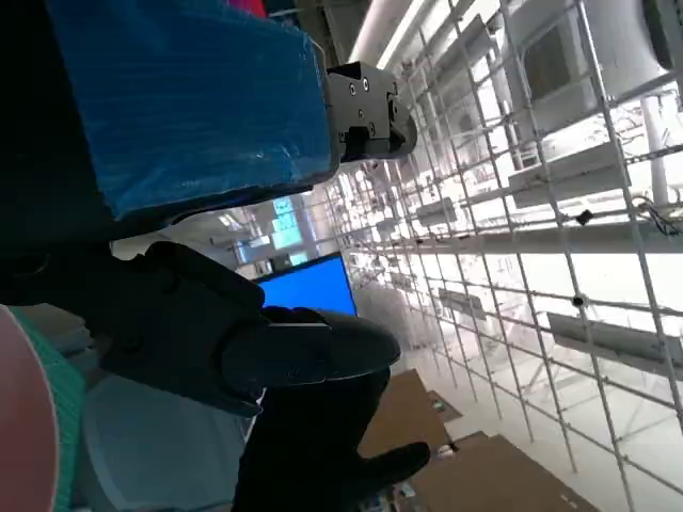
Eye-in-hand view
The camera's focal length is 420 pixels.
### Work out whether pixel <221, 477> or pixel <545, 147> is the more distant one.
pixel <545, 147>

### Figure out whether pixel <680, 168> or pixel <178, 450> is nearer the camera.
pixel <178, 450>

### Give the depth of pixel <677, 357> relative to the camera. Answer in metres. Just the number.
2.59

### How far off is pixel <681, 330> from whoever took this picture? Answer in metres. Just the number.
2.53

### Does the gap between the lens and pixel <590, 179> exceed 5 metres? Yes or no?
No.

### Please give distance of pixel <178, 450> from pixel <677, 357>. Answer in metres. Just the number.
2.96

